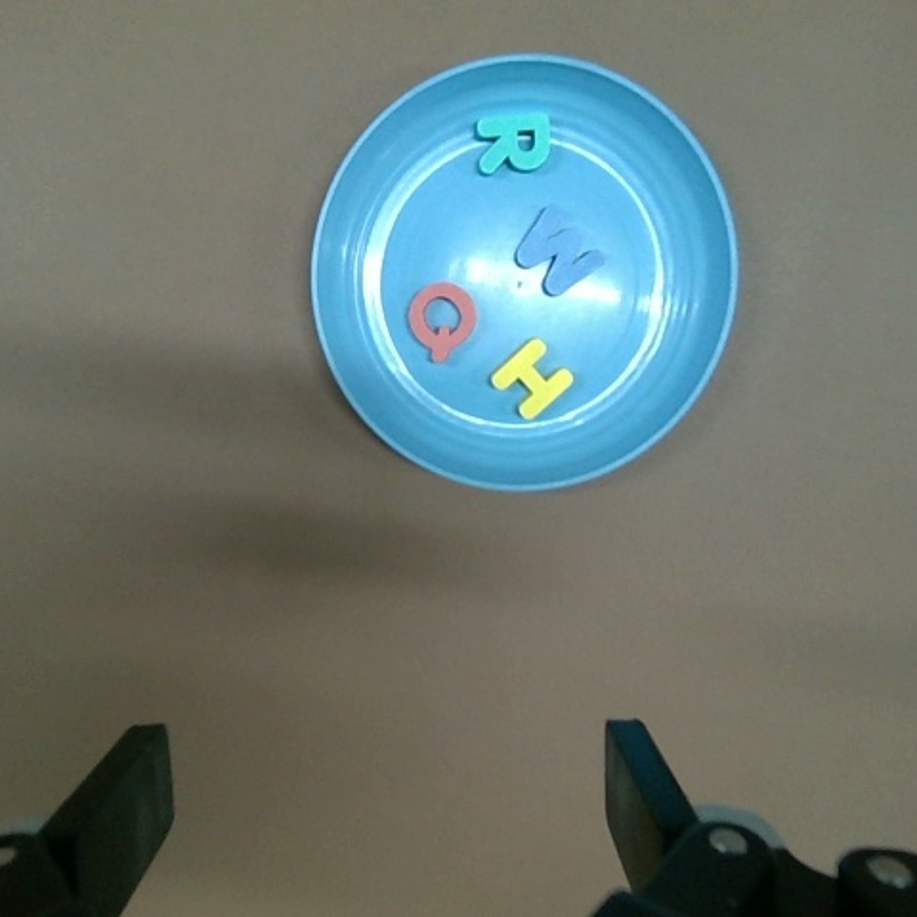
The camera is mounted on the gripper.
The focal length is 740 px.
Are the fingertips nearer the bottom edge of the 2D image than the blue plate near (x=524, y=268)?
Yes

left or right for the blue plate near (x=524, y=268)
Right

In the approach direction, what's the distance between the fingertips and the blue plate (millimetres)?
209 mm

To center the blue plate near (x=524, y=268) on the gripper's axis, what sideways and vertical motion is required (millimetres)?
55 mm right, 130 mm up

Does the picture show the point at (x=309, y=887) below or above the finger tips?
Below

